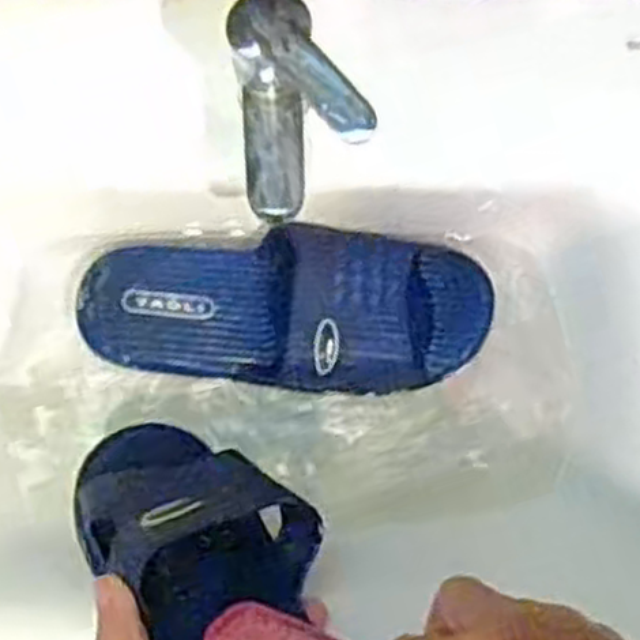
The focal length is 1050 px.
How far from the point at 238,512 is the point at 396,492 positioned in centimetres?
15.7

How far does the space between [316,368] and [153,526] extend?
0.168 meters

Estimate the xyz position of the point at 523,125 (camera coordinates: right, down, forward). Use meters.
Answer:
(0.134, -0.128, 0.689)

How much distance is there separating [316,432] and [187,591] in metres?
0.207

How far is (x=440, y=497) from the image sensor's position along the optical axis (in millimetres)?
683

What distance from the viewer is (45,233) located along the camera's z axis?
2.323ft

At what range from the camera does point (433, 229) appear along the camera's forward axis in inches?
27.12

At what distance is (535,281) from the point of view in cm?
68.9

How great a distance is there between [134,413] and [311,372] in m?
0.142

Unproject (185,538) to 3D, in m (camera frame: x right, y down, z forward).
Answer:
(-0.069, 0.113, 0.540)

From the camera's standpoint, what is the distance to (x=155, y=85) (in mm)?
704

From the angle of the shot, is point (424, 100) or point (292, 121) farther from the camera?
point (424, 100)

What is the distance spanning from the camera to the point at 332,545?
2.222 feet

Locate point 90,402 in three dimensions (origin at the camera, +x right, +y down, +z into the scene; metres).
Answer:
(-0.157, 0.056, 0.716)

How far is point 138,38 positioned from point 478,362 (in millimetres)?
316

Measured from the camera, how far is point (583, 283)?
0.676 m

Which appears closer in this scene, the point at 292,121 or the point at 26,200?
the point at 292,121

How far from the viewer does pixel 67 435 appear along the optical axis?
705mm

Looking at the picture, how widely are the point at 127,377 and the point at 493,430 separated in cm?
25.7

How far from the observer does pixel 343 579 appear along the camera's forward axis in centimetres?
66.9
